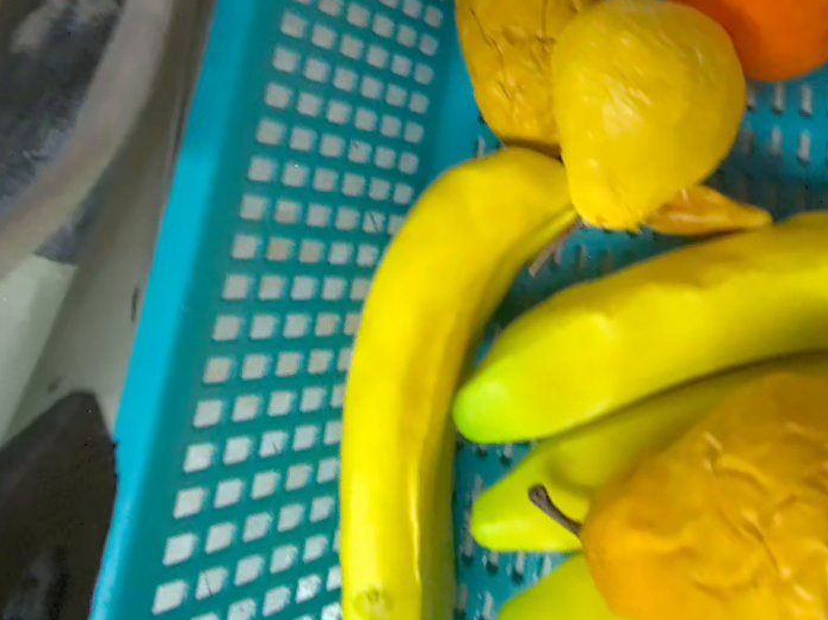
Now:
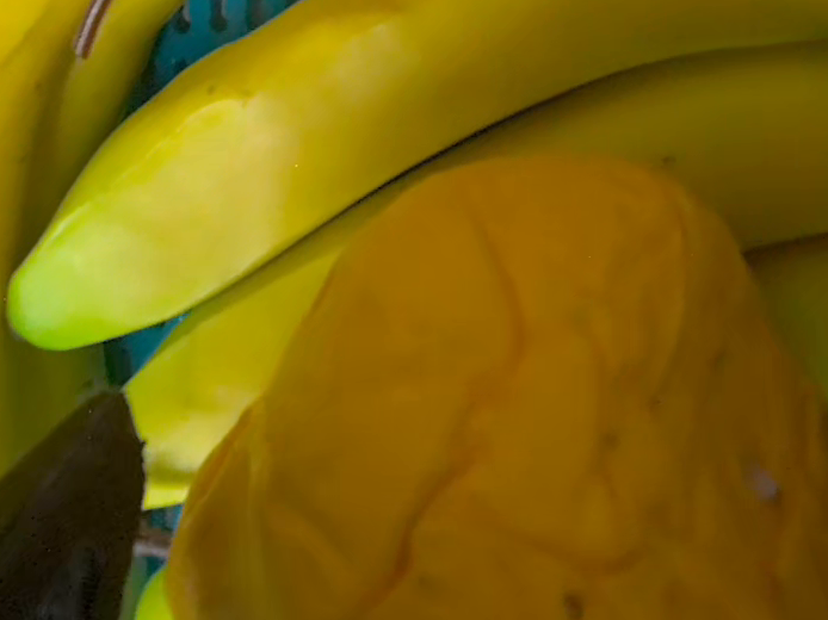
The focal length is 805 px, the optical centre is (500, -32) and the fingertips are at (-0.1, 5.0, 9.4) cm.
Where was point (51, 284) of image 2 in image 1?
[483, 400]
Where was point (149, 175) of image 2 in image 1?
[550, 350]
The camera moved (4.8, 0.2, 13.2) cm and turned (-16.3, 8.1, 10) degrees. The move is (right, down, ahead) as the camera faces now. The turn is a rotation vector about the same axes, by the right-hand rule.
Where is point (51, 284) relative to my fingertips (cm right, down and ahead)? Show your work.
In image 1: (483, 400)
Lens distortion: small
With the camera's turn undone = (483, 400) rotated by (16.3, -8.1, -10) degrees = (425, 147)
Shift in x = 425 - 51 = 374 px
Pixels from centre = 425 - 500 = -75 px
Depth = (focal length * move right - pixels from centre * move ahead) / shift = (805 * 4.8 - (-75) * 13.2) / 374 = (3864 - (-990)) / 374 = 4854 / 374 = 13.0 cm
Right of the camera: about -7.2 cm
Down from the camera: about 4.8 cm
Offset = (right, down, depth) - fingertips = (-7.2, 4.8, 13.0) - (-0.1, 5.0, 9.4) = (-7.1, -0.2, 3.6) cm
If I closed now, would that point be between the fingertips? no
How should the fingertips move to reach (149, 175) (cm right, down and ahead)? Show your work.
In image 1: (550, 350)
Lens distortion: small
With the camera's turn undone = (550, 350) rotated by (16.3, -8.1, -10) degrees = (477, 93)
Shift in x = 477 - 149 = 328 px
Pixels from centre = 477 - 500 = -23 px
Depth = (focal length * move right - pixels from centre * move ahead) / shift = (805 * 4.8 - (-23) * 13.2) / 328 = (3864 - (-303.6)) / 328 = 4167.6 / 328 = 12.7 cm
Right of the camera: about -5.5 cm
Down from the camera: about 3.1 cm
Offset = (right, down, depth) - fingertips = (-5.5, 3.1, 12.7) - (-0.1, 5.0, 9.4) = (-5.4, -1.9, 3.3) cm
If I closed now, would that point be between the fingertips? no
